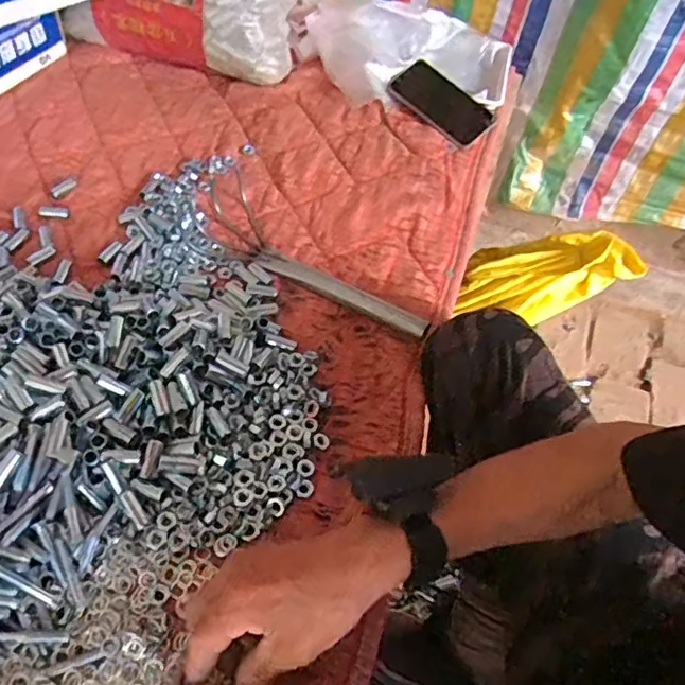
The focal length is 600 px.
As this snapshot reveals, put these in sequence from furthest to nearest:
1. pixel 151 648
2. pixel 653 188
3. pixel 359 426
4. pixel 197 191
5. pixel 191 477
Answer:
pixel 653 188 → pixel 197 191 → pixel 359 426 → pixel 191 477 → pixel 151 648

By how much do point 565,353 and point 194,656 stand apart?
1.022m

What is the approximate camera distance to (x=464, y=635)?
27.31 inches

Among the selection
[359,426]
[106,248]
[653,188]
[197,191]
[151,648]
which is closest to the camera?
[151,648]

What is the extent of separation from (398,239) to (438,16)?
14.82 inches

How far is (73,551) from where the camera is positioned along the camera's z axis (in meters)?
0.466

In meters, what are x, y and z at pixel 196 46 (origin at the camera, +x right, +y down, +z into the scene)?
(-0.196, -0.398, 0.790)

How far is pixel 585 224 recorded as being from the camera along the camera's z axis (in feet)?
3.882

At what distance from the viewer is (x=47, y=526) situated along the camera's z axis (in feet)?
1.517

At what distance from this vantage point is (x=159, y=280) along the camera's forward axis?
63.8cm

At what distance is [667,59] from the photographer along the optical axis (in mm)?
850

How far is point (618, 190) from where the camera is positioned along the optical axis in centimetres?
105.1

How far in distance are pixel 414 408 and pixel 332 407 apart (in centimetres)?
8.0

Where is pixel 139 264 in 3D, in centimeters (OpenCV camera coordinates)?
(-22.0, -8.5, 64.2)

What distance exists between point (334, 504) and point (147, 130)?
1.847 feet

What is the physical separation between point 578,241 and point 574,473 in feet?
2.192

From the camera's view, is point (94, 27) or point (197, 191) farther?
point (94, 27)

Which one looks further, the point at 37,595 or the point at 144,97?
the point at 144,97

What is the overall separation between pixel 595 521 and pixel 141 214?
547 millimetres

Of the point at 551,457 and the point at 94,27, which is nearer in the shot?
the point at 551,457

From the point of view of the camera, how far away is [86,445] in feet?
1.628

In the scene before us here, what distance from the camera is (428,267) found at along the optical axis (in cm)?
70.5

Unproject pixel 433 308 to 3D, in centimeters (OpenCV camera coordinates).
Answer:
(10.1, -3.9, 68.0)
